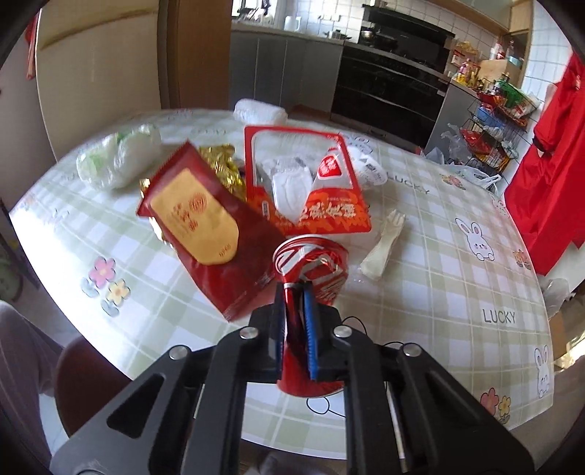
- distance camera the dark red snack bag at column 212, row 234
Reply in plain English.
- The camera is 17.1 centimeters from the dark red snack bag at column 212, row 234.
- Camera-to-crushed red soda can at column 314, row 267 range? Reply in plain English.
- The crushed red soda can at column 314, row 267 sits about 12.5 centimeters away.
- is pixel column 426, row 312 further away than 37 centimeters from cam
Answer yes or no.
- No
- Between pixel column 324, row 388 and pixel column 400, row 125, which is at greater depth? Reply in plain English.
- I think pixel column 400, row 125.
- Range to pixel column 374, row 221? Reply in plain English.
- Around 28.8 centimeters.
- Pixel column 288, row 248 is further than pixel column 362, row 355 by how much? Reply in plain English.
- Estimated 6.5 centimeters.
